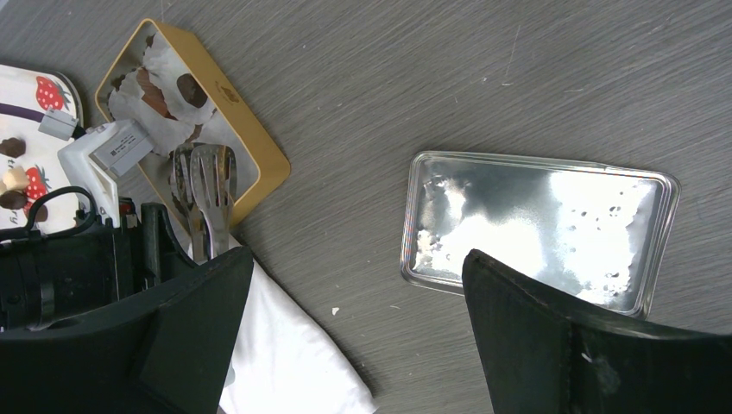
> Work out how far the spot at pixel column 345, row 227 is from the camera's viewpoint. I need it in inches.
14.3 in
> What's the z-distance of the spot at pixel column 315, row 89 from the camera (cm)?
34.9 cm
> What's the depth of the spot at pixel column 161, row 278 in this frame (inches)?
10.6 in
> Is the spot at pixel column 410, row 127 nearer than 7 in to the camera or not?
no
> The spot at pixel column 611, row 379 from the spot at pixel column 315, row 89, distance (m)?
0.332 m
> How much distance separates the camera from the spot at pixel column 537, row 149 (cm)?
29.4 cm
